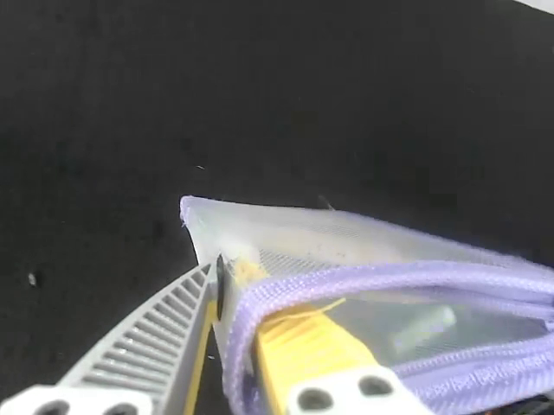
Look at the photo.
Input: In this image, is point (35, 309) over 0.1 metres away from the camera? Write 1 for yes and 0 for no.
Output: 1
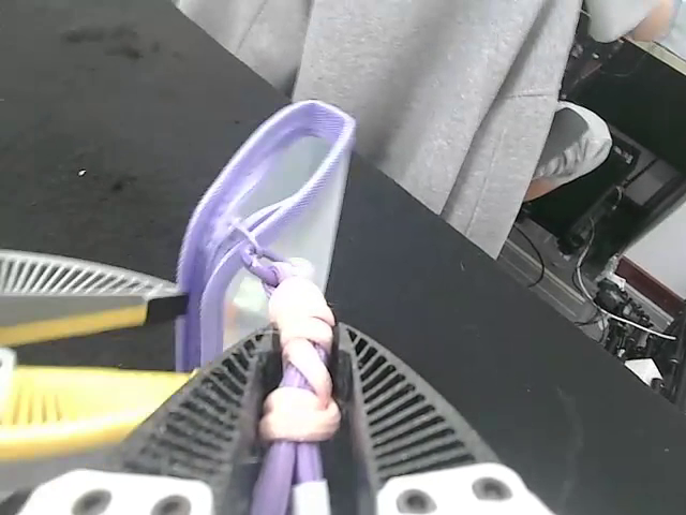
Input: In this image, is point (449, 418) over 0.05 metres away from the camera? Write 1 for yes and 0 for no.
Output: 1
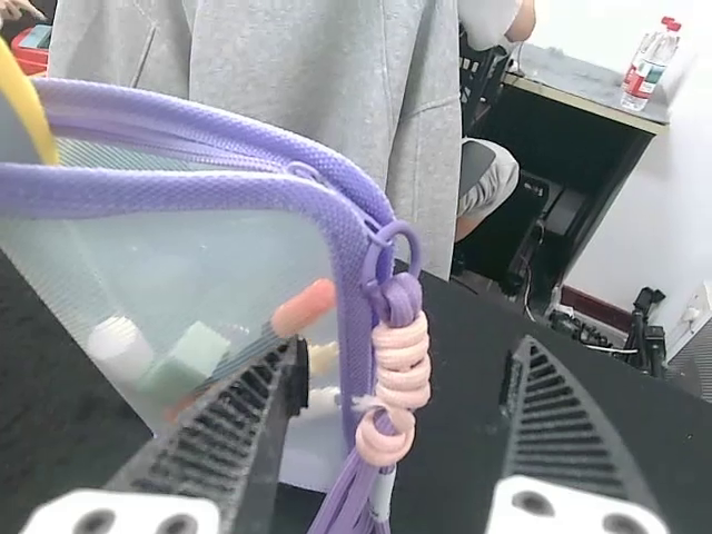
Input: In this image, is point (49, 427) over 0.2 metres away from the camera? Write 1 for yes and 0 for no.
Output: 1
